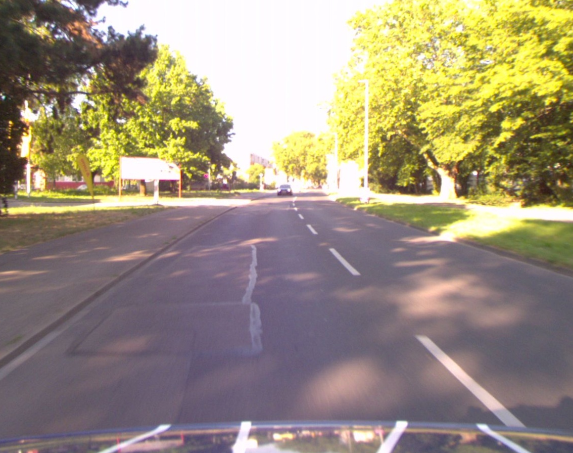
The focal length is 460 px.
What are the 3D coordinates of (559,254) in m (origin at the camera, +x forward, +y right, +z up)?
(9.19, 5.04, -0.48)

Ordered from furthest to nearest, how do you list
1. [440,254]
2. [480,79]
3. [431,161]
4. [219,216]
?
[431,161] > [480,79] > [219,216] > [440,254]

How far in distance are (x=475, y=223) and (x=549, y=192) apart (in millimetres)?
19657

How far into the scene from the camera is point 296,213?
66.0 feet

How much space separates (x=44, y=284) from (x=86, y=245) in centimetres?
407

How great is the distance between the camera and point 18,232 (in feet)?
39.9

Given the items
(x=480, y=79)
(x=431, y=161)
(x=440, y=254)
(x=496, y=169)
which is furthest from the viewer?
(x=431, y=161)

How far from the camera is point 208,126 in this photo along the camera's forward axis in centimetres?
4535

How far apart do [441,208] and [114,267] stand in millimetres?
15798

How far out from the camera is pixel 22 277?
24.6ft

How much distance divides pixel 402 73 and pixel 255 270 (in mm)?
28980

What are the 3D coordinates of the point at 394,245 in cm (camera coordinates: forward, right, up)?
(1105, 244, -41)

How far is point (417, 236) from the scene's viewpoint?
12916 mm

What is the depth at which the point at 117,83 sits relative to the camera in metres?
13.6

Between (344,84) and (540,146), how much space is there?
55.7 ft

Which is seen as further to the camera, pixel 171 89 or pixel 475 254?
pixel 171 89

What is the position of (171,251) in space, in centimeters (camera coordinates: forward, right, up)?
(1113, -287, -59)

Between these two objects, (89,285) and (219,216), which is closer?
(89,285)

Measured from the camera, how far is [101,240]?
476 inches

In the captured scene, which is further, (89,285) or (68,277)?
(68,277)

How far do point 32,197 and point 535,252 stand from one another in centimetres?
3003

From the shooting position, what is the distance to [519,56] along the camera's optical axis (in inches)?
888

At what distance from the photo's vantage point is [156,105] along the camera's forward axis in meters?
33.0
